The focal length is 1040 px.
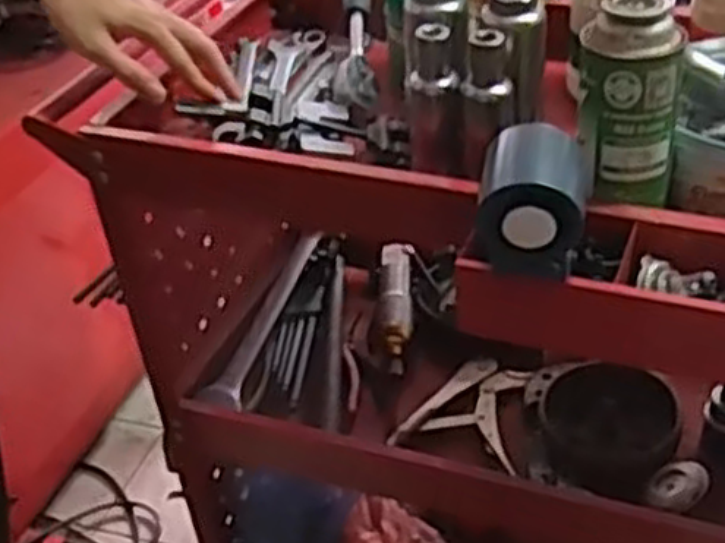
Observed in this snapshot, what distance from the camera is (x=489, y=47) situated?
74.2cm

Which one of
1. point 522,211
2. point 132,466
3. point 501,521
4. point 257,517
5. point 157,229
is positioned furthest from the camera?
point 132,466

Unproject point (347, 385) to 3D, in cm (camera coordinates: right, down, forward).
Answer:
(-1.5, 12.1, 109.1)

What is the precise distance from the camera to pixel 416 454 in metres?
0.96

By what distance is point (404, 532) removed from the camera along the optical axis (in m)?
1.21

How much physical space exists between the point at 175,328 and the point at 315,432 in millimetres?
173

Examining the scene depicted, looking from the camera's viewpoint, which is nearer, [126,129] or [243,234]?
[126,129]

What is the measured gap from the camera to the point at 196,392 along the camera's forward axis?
106.5 centimetres

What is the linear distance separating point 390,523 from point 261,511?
15.6 cm

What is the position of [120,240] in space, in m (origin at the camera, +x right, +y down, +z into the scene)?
(-0.215, -0.027, 0.939)

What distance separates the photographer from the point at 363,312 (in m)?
1.21

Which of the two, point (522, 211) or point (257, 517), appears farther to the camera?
point (257, 517)

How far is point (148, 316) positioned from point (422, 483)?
47.9 centimetres

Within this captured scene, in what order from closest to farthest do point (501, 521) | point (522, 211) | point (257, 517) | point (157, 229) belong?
point (522, 211)
point (157, 229)
point (257, 517)
point (501, 521)

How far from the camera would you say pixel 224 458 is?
117.7 centimetres

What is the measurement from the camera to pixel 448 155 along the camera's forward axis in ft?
2.61

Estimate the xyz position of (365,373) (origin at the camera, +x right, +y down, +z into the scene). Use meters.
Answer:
(0.004, 0.113, 1.134)

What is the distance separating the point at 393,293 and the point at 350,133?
297mm

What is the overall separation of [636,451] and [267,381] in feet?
1.27

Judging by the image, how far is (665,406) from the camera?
3.324ft

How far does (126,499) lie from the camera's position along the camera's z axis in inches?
59.71

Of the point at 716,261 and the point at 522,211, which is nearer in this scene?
the point at 522,211

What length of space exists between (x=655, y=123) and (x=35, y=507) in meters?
1.13
